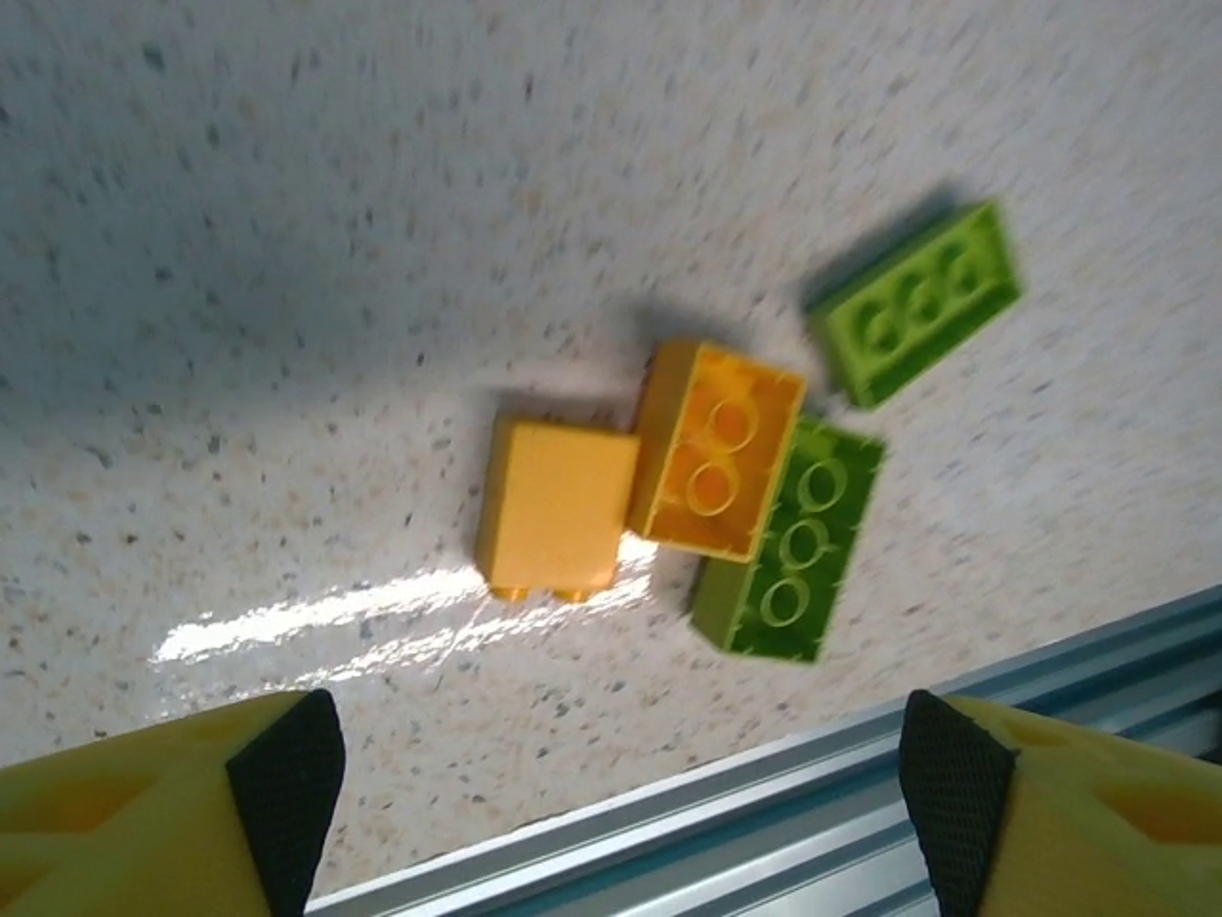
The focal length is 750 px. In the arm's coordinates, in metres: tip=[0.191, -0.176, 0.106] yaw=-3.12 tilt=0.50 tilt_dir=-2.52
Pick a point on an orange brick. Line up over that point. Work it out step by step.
Orange brick: at (558, 509)
Going straight down, the gripper lands at: (458, 529)
Offset right in the picture ~ 0.020 m
Offset up in the picture ~ 0.007 m
Picture right, in the arm's axes = (cos(yaw), sin(yaw)) = (cos(-3.12), sin(-3.12)) = (-1.000, -0.022)
Picture up, in the arm's axes = (-sin(yaw), cos(yaw)) = (0.022, -1.000)
Move = offset right * picture right + offset up * picture up = 0.020 * (-1.000, -0.022) + 0.007 * (0.022, -1.000) = (-0.020, -0.007) m
New position = tip + move = (0.191, -0.176) + (-0.020, -0.007) = (0.171, -0.183) m
Distance to move = sqrt((-0.020)**2 + (-0.007)**2) = 0.021 m
Lined up before moving (within 0.02 m)? 0.021 >= 0.02, so no
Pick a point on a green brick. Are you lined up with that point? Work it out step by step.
Green brick: at (789, 539)
Going straight down, the gripper lands at: (458, 529)
Offset right in the picture ~ 0.082 m
Offset up in the picture ~ -0.007 m
Picture right, in the arm's axes = (cos(yaw), sin(yaw)) = (cos(-3.12), sin(-3.12)) = (-1.000, -0.022)
Picture up, in the arm's axes = (-sin(yaw), cos(yaw)) = (0.022, -1.000)
Move = offset right * picture right + offset up * picture up = 0.082 * (-1.000, -0.022) + (-0.007) * (0.022, -1.000) = (-0.082, 0.005) m
New position = tip + move = (0.191, -0.176) + (-0.082, 0.005) = (0.109, -0.171) m
Distance to move = sqrt((-0.082)**2 + 0.005**2) = 0.082 m
Lined up (within 0.02 m)? 0.082 >= 0.02, so no
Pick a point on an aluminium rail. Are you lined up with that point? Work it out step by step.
Aluminium rail: at (800, 803)
Going straight down, the gripper lands at: (458, 529)
Offset right in the picture ~ 0.113 m
Offset up in the picture ~ -0.111 m
Picture right, in the arm's axes = (cos(yaw), sin(yaw)) = (cos(-3.12), sin(-3.12)) = (-1.000, -0.022)
Picture up, in the arm's axes = (-sin(yaw), cos(yaw)) = (0.022, -1.000)
Move = offset right * picture right + offset up * picture up = 0.113 * (-1.000, -0.022) + (-0.111) * (0.022, -1.000) = (-0.115, 0.109) m
New position = tip + move = (0.191, -0.176) + (-0.115, 0.109) = (0.076, -0.067) m
Distance to move = sqrt((-0.115)**2 + 0.109**2) = 0.158 m
Lined up (within 0.02 m)? 0.158 >= 0.02, so no
